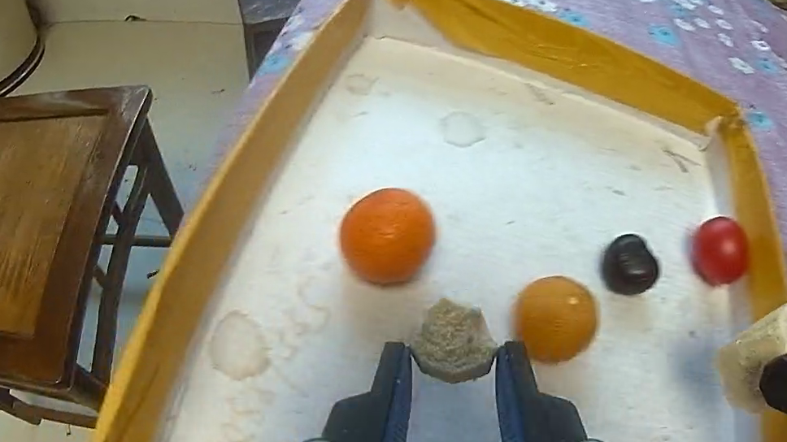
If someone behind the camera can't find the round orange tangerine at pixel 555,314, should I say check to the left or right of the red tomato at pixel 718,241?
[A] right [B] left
B
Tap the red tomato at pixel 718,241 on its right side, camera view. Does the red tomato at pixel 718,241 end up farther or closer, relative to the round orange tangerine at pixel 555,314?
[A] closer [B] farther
A
